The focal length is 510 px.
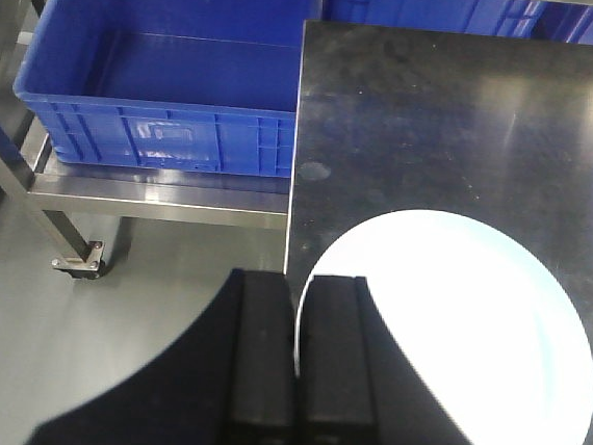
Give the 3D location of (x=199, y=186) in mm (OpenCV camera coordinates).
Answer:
(-159, -59, 835)

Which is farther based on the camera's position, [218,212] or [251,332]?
[218,212]

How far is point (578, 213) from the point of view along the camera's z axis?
0.396 meters

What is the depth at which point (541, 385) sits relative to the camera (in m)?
0.326

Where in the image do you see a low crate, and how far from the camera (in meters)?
(174, 84), 0.937 meters

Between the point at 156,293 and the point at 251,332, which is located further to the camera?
the point at 156,293

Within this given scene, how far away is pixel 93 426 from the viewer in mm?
64

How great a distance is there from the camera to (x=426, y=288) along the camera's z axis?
1.153ft

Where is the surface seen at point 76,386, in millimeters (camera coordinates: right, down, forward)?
(-448, 333, 1065)

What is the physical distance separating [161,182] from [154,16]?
13.73 inches

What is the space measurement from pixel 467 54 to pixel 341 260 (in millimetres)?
250

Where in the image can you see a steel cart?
(153, 191)

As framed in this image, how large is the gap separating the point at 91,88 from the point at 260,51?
323 millimetres

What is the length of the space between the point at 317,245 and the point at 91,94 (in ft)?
2.297

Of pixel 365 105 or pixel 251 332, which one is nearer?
pixel 251 332

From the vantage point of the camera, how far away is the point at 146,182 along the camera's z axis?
0.832 meters

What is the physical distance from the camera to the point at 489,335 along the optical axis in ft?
1.107

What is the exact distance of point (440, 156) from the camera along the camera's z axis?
1.353ft

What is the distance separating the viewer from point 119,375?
1073 millimetres
